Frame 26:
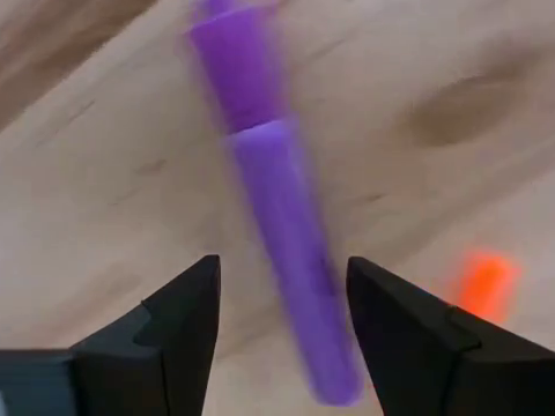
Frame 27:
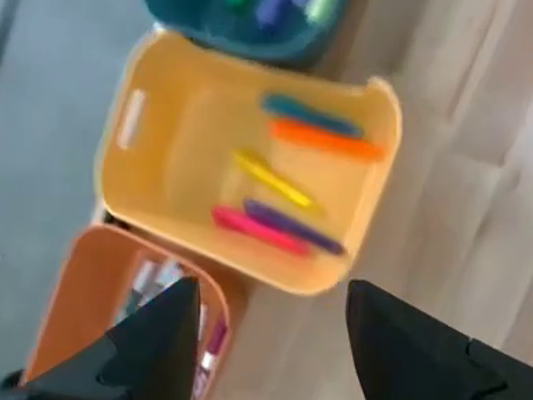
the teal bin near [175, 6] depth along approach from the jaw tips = 309mm
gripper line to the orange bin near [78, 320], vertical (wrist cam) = down 154mm
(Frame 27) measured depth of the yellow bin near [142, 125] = 366mm
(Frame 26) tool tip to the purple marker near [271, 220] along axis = 5mm
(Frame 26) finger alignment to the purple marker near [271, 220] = left 6mm, then up 16mm
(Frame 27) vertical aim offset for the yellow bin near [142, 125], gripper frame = up 7mm
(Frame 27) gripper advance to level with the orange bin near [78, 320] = 240mm
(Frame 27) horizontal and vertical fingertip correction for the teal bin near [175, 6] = left 64mm, then up 99mm
